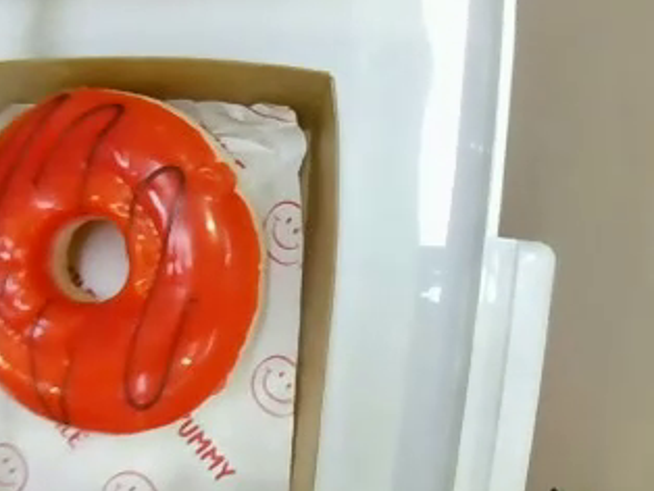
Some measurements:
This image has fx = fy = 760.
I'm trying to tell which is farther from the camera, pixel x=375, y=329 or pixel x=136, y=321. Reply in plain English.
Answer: Between pixel x=136, y=321 and pixel x=375, y=329, the one that lies farther from the camera is pixel x=375, y=329.
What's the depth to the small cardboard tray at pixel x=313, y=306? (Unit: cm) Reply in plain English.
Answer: Measured from the camera, the small cardboard tray at pixel x=313, y=306 is 20.9 centimetres away.
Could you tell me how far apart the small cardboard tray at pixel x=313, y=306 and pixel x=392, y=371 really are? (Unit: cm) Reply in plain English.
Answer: The estimated distance from pixel x=392, y=371 to the small cardboard tray at pixel x=313, y=306 is 2.9 centimetres.
